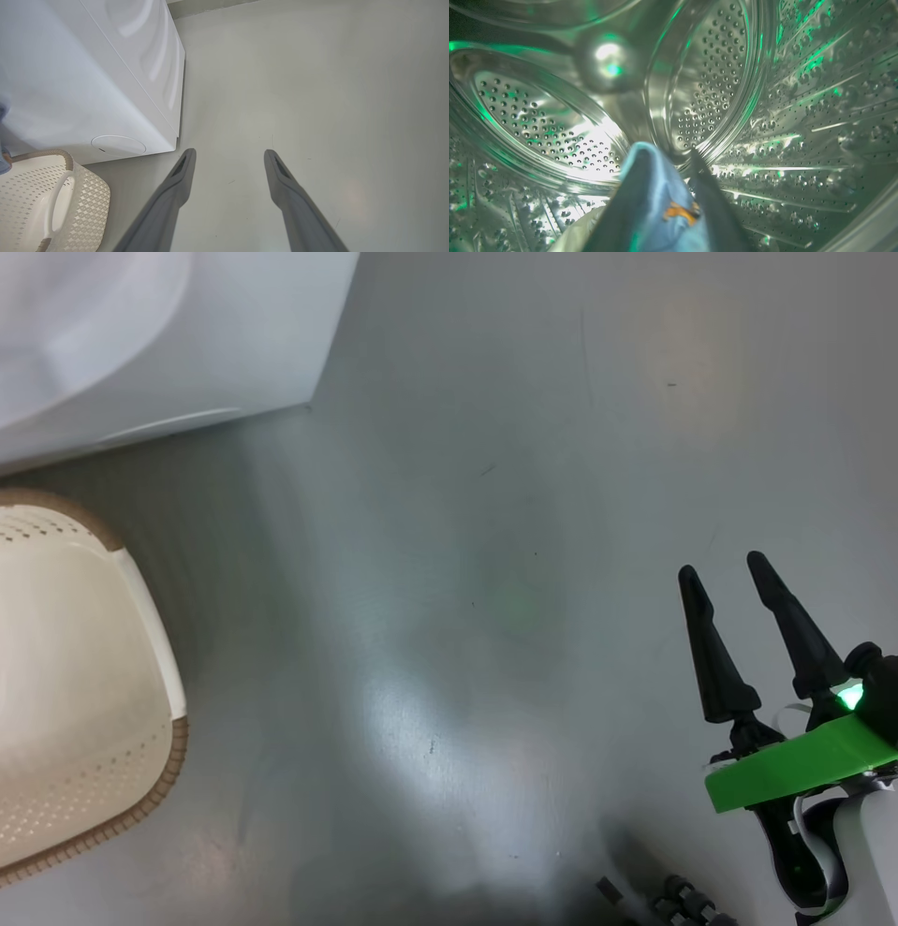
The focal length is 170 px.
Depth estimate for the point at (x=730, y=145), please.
About 28.9 centimeters.

